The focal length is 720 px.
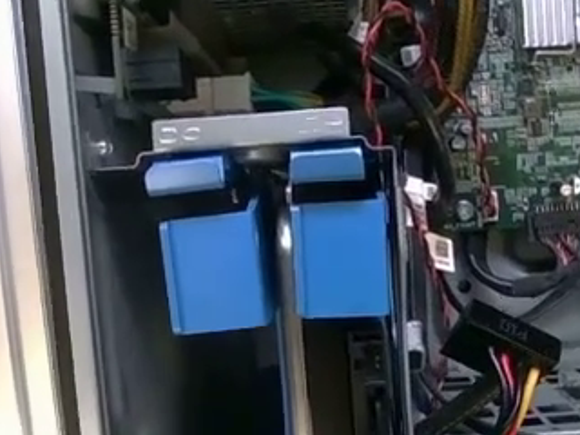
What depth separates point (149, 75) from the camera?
18.3cm

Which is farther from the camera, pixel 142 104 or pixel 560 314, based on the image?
pixel 560 314

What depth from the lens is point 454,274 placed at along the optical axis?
0.978 feet

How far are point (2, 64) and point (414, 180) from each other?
196mm

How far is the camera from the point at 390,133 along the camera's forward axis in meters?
0.249

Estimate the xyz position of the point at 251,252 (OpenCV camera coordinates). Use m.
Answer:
(-0.009, 0.008, 0.163)

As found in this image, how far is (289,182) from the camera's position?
0.566ft

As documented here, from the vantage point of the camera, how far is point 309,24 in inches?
11.06

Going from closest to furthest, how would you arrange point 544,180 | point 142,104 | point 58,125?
point 58,125
point 142,104
point 544,180

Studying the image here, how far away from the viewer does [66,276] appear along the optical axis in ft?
0.510

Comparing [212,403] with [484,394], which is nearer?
[484,394]

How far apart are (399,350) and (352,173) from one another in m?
0.044

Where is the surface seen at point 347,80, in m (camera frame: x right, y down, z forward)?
(0.023, -0.055, 0.294)

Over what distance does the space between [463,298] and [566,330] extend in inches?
1.88

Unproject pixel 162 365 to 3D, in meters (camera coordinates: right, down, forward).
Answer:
(-0.037, 0.043, 0.211)

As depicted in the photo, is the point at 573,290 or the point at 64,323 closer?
the point at 64,323

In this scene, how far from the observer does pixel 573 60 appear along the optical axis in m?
0.290

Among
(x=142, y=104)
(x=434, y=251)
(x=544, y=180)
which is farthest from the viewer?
(x=544, y=180)

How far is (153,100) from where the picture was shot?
0.188 metres

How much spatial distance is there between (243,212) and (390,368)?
5.0 cm

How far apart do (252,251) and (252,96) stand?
7.7cm

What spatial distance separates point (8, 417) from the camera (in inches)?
12.83

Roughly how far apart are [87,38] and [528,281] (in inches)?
7.59
